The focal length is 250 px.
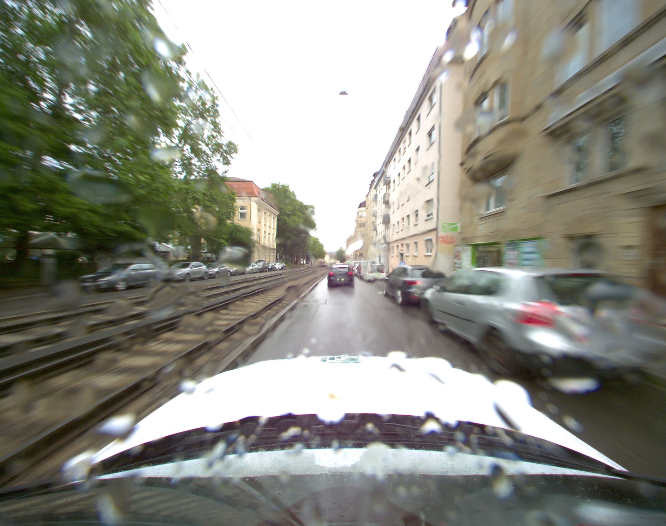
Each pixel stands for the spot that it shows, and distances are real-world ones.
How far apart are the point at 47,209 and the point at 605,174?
19.7m

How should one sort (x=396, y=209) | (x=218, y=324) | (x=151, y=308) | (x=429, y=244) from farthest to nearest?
1. (x=396, y=209)
2. (x=429, y=244)
3. (x=151, y=308)
4. (x=218, y=324)

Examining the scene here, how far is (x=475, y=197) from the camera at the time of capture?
40.9 feet

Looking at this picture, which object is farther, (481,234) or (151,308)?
(481,234)

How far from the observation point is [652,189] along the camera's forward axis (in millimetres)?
5268

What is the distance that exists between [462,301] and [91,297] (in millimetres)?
14066

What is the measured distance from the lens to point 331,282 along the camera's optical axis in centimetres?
1548

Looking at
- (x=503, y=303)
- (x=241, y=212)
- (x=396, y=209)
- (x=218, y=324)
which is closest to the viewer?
(x=503, y=303)

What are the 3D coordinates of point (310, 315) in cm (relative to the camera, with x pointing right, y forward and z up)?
(-83, 747, -158)

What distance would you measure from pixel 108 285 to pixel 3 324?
26.2 ft

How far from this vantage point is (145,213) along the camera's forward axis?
15.5 m

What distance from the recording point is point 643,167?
17.8 ft

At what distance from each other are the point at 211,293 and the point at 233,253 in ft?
89.7

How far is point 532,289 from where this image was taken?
3.08 m

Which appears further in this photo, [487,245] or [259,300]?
[487,245]

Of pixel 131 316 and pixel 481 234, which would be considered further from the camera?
pixel 481 234

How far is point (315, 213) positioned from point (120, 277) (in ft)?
219

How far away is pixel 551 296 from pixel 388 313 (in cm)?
473

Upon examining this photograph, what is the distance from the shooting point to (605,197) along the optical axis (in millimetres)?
6191

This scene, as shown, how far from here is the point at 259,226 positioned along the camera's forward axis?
167 feet

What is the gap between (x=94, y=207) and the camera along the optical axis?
38.0 ft

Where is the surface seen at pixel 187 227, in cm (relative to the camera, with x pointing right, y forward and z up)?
(-1342, 2225, 302)

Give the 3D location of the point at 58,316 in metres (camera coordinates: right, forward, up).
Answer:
(-6.89, 6.15, -1.34)
